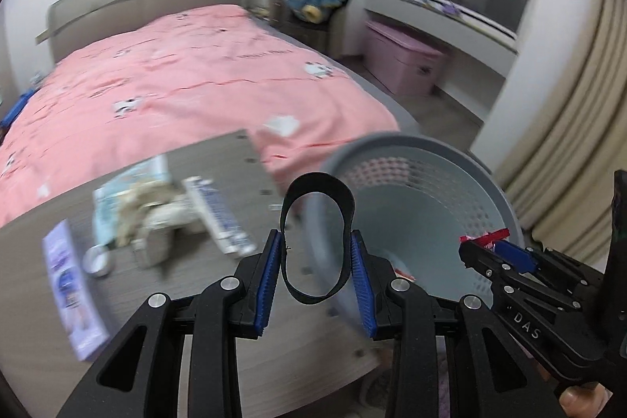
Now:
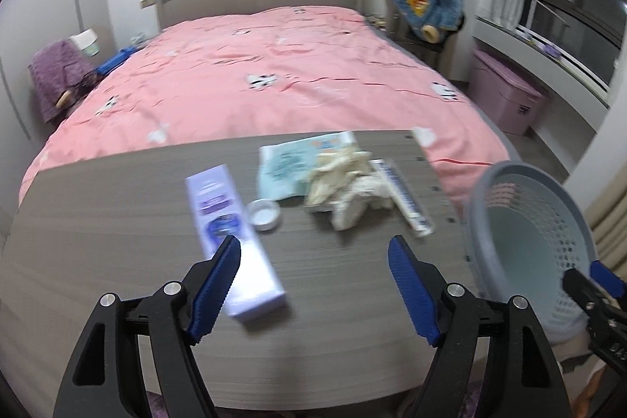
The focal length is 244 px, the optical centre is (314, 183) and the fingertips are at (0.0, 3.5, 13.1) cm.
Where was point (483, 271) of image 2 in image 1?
[321, 283]
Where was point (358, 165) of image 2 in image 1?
[153, 196]
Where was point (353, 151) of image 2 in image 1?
[143, 183]
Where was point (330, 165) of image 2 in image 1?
[122, 205]
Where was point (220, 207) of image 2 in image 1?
[63, 263]
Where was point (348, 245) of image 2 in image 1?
[167, 278]
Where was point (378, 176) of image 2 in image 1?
[186, 199]
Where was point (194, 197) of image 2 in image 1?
[48, 256]
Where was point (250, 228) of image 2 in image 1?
[84, 278]
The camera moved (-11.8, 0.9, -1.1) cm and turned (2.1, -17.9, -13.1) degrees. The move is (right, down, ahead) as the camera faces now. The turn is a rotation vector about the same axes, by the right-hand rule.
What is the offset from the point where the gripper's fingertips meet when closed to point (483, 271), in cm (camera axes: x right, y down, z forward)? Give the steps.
Match in image 1: (321, 283)
Lens distortion: too large to triangulate
Depth ≈ 17.9 cm
Right of the camera ≈ 16.0 cm
Down from the camera ≈ 8.4 cm
From the fingertips = (right, down, depth) − fingertips = (16.0, 8.4, 17.9) − (0.0, 3.5, 13.1) = (16.0, 4.9, 4.8) cm
Between the fingers? no
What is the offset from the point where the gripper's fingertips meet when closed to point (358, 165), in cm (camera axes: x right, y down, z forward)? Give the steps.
Match in image 1: (153, 196)
Lens distortion: too large to triangulate
Depth ≈ 21.9 cm
Right of the camera = (x − centre x) × depth ÷ focal length = (358 − 314) × 21.9 ÷ 244 = 3.9 cm
Down from the camera = (y − centre y) × depth ÷ focal length = (165 − 183) × 21.9 ÷ 244 = -1.6 cm
From the fingertips = (right, down, depth) − fingertips = (3.9, -1.6, 21.9) − (0.0, 3.5, 13.1) = (3.9, -5.1, 8.8) cm
Between the fingers? no
